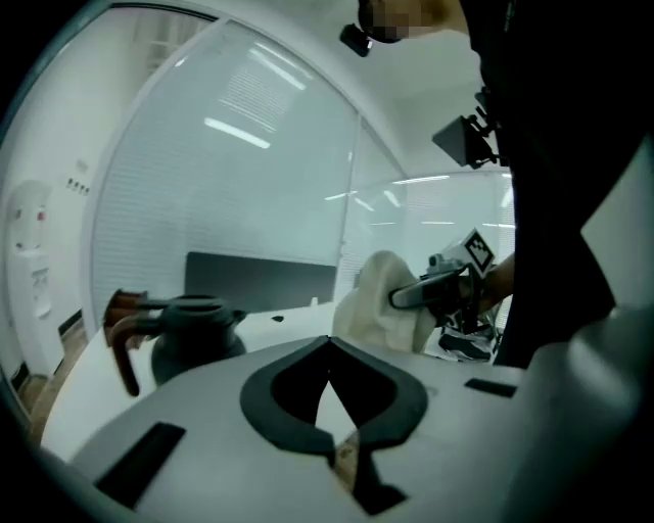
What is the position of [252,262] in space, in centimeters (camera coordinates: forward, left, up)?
(61.6, 31.2, 0.0)

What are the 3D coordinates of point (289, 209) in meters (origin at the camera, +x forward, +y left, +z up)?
(0.760, 0.191, 0.269)

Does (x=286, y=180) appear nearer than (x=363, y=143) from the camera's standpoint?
Yes

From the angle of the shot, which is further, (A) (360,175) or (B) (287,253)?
(A) (360,175)

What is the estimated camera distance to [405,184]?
197.3 centimetres

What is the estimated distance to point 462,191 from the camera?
1510mm

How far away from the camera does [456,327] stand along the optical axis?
187 millimetres

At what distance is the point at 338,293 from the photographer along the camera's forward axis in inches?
43.01

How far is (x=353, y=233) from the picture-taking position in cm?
115.3

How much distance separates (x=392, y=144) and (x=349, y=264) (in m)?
1.694

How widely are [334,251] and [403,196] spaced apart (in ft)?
5.221

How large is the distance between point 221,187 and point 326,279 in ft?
2.428

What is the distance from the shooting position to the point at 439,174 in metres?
1.686

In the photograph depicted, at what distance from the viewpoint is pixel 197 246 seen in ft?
1.609

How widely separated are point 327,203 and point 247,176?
50.2cm

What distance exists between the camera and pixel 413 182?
6.364 ft

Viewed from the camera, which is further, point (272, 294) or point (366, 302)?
point (272, 294)

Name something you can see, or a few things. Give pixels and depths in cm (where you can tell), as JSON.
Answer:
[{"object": "kettle", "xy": [188, 338]}, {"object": "cloth", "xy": [380, 302], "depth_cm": 19.4}]
